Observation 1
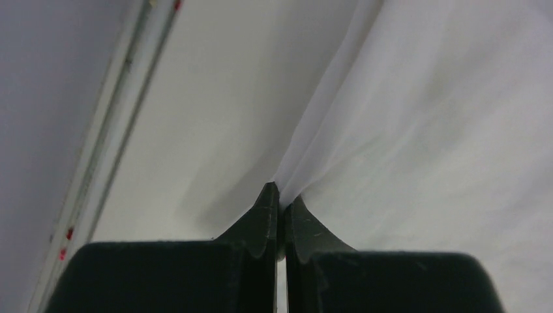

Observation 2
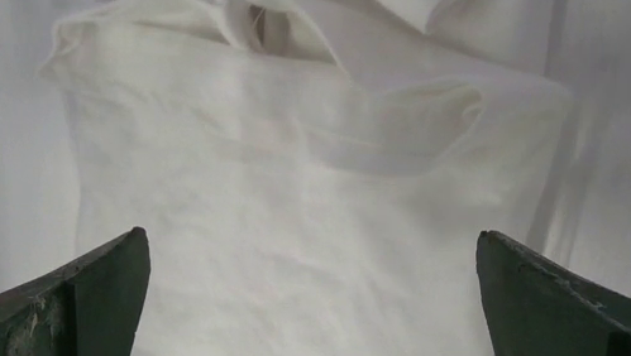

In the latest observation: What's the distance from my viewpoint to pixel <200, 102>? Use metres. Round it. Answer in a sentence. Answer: It's roughly 0.23 meters from the lens.
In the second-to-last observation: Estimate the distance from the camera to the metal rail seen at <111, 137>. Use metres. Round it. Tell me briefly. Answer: Estimated at 0.22 meters.
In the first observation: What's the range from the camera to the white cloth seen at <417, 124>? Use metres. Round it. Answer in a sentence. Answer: It's 0.17 meters away.
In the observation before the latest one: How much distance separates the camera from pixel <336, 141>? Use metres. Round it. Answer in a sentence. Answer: The camera is 0.16 meters from pixel <336, 141>.
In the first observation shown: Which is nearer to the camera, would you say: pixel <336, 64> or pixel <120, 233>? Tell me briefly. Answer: Should be pixel <336, 64>.
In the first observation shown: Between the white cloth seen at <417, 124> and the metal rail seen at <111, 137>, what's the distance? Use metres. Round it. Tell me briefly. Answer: Estimated: 0.22 meters.
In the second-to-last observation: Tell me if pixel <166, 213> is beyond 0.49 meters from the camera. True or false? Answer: False
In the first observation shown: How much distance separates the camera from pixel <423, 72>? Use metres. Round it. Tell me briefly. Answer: Estimated at 0.16 meters.
